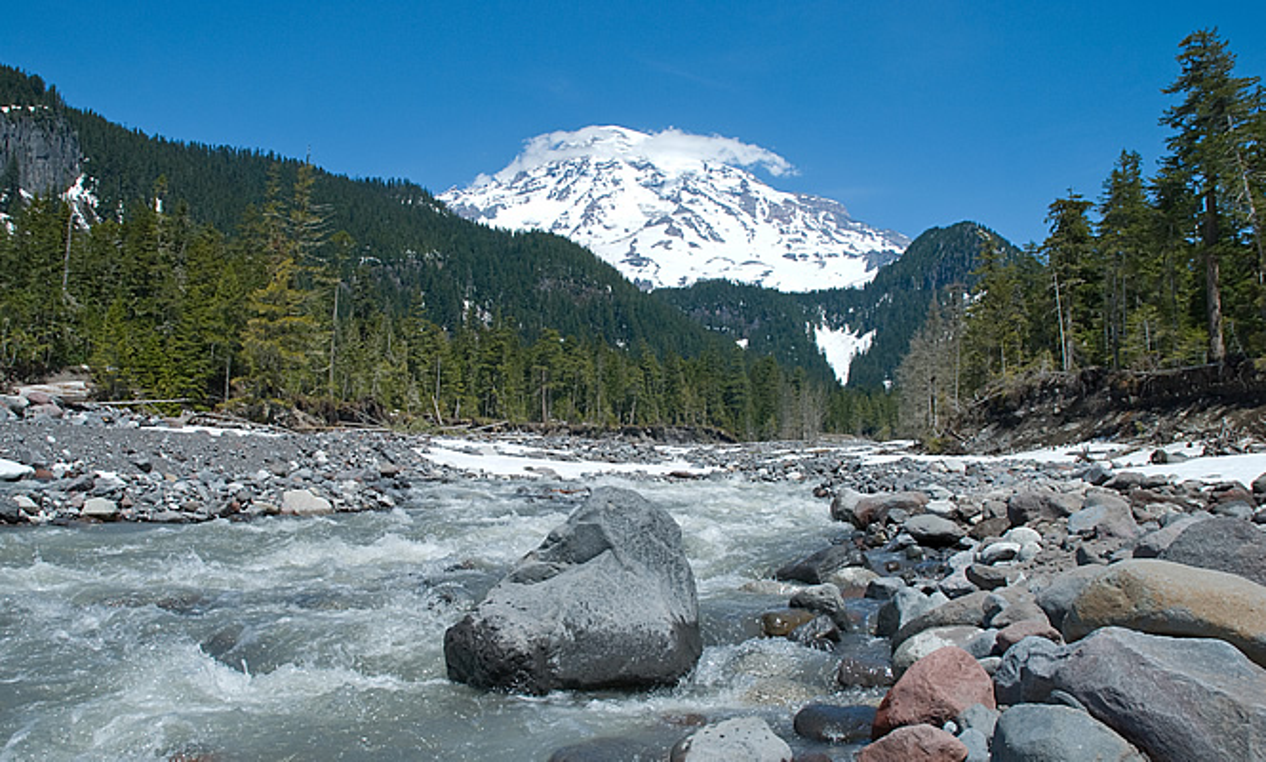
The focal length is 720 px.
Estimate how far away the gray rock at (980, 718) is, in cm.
447.7
